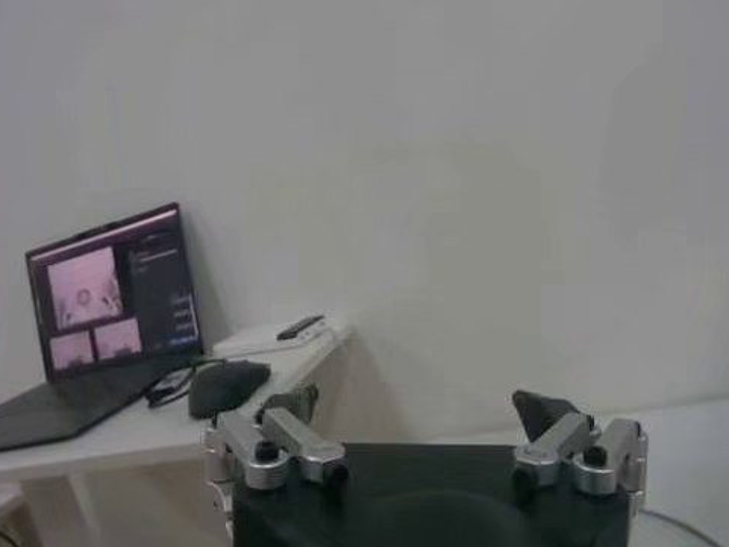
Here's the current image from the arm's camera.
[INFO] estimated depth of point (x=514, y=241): 0.672 metres
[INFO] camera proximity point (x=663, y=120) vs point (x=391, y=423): point (x=663, y=120)
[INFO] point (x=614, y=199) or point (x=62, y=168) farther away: point (x=62, y=168)
